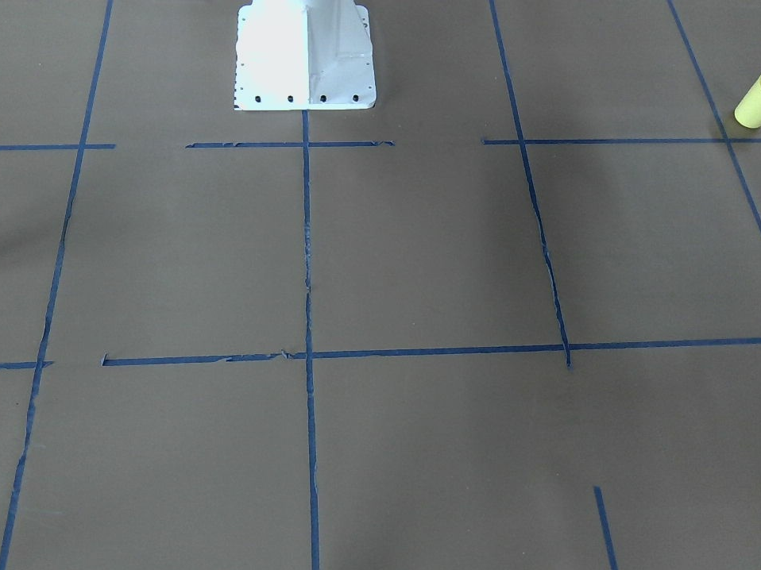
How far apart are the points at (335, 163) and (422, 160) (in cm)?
16.0
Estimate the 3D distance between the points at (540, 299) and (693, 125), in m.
0.519
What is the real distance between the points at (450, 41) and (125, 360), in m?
0.871
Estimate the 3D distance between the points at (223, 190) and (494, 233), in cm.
47.3
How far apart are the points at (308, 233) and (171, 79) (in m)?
0.428
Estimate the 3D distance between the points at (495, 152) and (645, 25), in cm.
50.4
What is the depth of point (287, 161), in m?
0.975
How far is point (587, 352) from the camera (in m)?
0.854
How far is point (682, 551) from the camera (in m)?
0.747
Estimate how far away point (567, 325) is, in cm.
88.0
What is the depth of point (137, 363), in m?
0.816
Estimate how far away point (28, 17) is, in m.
1.088
